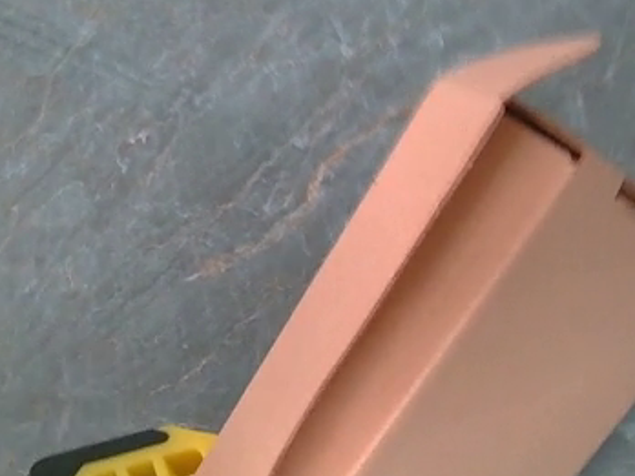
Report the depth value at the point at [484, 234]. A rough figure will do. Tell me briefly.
Looking through the camera, the point at [484, 234] is about 14 centimeters away.

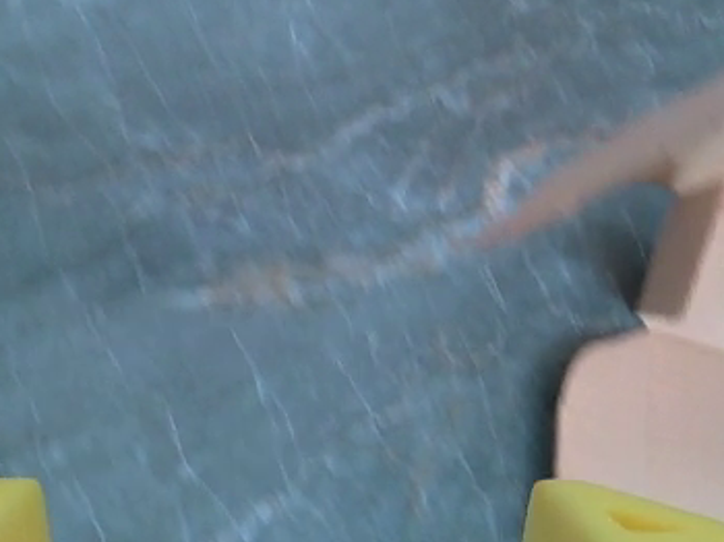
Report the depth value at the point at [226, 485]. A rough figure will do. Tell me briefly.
Looking through the camera, the point at [226, 485] is about 18 centimeters away.

